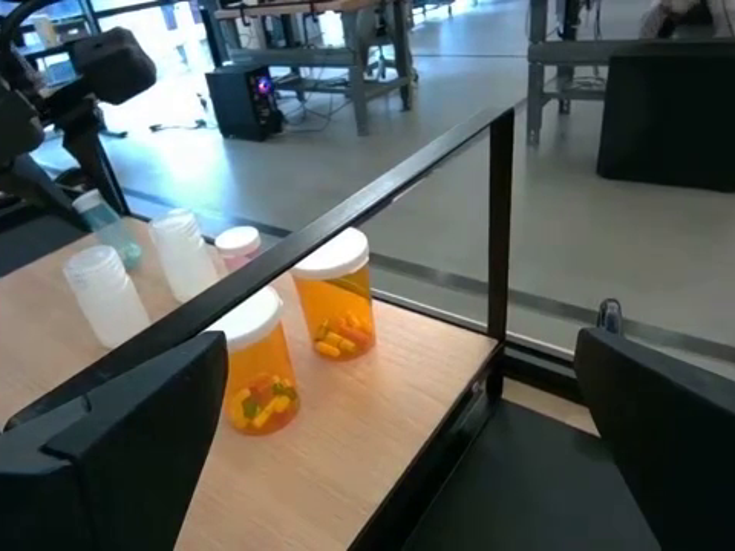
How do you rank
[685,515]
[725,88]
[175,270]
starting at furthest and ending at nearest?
[725,88], [175,270], [685,515]

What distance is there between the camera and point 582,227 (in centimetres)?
217.6

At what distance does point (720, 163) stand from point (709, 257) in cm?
71.4

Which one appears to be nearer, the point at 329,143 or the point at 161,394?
the point at 161,394

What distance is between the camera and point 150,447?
0.07 m

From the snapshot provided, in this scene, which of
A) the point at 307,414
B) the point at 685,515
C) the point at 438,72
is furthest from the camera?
the point at 438,72

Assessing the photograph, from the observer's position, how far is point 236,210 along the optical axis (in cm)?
262.4

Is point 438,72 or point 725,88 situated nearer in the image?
point 725,88

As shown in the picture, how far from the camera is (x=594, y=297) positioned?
1755 millimetres

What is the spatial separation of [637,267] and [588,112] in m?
1.97

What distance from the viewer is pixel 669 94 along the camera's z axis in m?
2.30

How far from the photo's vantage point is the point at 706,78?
7.214 ft

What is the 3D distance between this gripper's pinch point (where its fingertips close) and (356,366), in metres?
0.18

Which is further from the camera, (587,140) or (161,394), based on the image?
(587,140)

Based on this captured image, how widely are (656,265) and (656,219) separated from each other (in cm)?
38.3

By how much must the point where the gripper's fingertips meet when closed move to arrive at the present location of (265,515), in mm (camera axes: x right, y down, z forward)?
(-55, 86, 107)

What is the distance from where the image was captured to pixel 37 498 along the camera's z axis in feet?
0.17

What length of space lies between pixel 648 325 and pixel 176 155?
10.325ft

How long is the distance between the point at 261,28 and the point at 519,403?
3.80 meters

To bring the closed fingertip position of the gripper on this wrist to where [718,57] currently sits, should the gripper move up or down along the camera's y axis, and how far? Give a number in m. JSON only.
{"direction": "up", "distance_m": 0.968}

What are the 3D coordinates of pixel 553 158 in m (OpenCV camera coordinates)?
(1.072, -0.675, 2.855)

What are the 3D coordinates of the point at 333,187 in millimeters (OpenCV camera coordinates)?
(-191, -490, 2761)

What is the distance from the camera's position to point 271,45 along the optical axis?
357.4 centimetres

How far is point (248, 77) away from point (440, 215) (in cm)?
193.3

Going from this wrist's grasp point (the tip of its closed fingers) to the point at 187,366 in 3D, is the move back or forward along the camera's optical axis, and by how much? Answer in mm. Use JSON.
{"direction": "back", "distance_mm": 21}

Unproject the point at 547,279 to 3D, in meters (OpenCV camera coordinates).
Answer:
(0.680, 0.014, 1.874)

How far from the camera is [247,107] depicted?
3553 millimetres
